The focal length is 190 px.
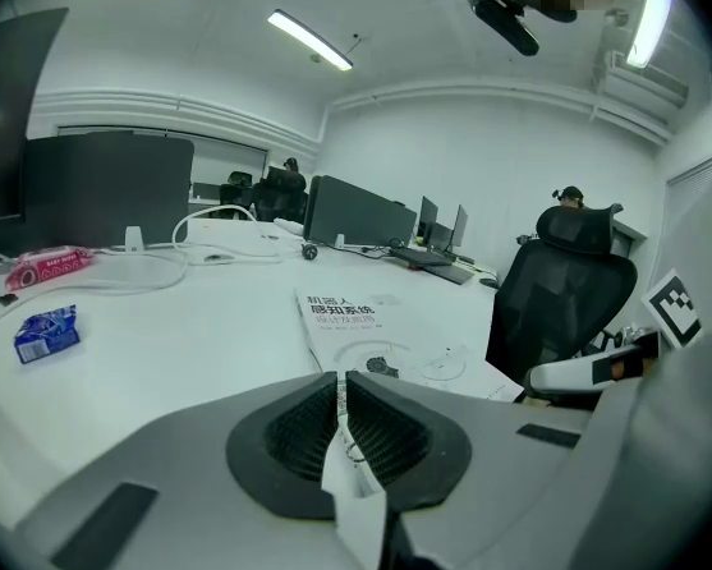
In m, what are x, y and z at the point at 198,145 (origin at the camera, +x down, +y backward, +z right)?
(-2.210, -2.065, -2.445)

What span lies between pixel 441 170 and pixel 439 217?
2.073ft

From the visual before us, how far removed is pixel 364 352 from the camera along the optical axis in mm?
196

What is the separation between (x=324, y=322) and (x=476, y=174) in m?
2.675

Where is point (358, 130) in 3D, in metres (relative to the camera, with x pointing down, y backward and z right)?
(-2.628, -2.769, 0.078)

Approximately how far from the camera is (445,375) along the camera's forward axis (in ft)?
0.589

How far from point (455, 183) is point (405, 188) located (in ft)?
2.225

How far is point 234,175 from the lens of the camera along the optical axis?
2.018 meters

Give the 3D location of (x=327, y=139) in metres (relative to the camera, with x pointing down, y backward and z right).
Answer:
(-2.799, -3.159, -0.508)

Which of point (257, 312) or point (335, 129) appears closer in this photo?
point (257, 312)

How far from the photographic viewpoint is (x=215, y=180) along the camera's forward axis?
8.288ft

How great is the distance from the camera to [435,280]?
64.0 centimetres

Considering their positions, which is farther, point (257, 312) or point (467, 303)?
point (467, 303)

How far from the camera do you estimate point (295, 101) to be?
7.659 ft

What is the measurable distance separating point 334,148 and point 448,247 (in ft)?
9.310

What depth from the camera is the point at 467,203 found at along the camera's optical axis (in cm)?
208.9

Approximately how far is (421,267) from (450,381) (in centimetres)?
63.5

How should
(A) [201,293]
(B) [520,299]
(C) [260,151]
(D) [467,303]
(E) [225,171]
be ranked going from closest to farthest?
1. (A) [201,293]
2. (D) [467,303]
3. (B) [520,299]
4. (E) [225,171]
5. (C) [260,151]

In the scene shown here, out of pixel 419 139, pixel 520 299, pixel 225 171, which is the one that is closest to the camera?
pixel 520 299

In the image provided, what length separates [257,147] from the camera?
9.030ft

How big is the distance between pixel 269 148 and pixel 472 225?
3526 mm

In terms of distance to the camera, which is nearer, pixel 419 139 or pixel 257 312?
pixel 257 312

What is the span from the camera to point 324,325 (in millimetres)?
224
